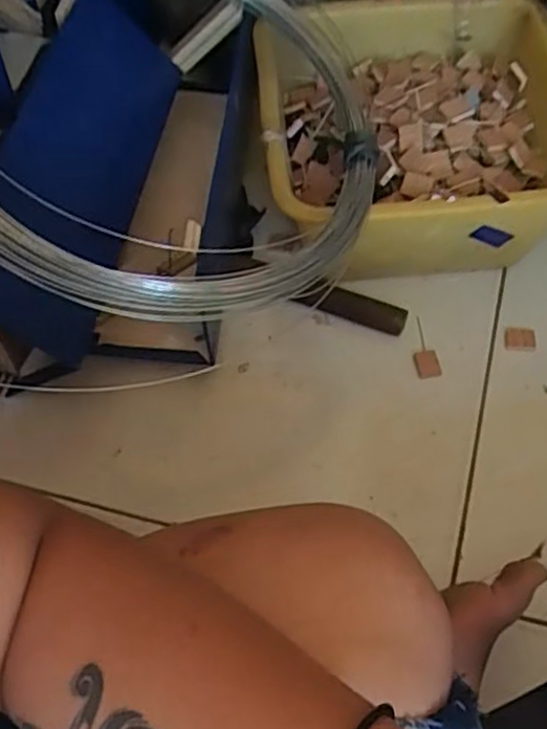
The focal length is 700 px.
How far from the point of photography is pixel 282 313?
0.65 meters

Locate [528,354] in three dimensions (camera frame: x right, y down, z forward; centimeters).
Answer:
(22.4, -0.8, 61.7)

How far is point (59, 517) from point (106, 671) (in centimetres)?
7.2

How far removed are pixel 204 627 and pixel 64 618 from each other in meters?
0.05

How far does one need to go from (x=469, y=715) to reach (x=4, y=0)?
2.041 ft

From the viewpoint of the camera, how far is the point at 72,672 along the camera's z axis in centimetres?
24.5

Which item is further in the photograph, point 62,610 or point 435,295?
point 435,295

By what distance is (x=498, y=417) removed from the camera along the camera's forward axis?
0.58 m

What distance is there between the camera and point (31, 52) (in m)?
0.67

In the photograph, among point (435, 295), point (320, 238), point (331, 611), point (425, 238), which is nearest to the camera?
point (331, 611)

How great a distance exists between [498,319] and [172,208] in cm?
32.3

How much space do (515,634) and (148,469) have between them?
0.31 metres

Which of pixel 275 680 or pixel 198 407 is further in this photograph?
pixel 198 407

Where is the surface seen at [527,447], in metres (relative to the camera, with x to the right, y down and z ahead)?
(0.206, 0.068, 0.561)

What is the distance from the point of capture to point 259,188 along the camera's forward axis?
71.4 centimetres

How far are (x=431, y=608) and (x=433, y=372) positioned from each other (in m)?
0.30

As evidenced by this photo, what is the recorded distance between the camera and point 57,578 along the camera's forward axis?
10.47 inches

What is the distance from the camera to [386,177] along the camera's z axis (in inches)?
23.06

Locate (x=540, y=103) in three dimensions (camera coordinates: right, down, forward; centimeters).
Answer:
(24.6, -24.0, 66.7)

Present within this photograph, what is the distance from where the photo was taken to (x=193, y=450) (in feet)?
1.91

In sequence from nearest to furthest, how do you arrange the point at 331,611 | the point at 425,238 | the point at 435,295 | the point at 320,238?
the point at 331,611, the point at 320,238, the point at 425,238, the point at 435,295

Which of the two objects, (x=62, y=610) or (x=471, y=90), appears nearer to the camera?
(x=62, y=610)

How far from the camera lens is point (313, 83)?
2.344 ft
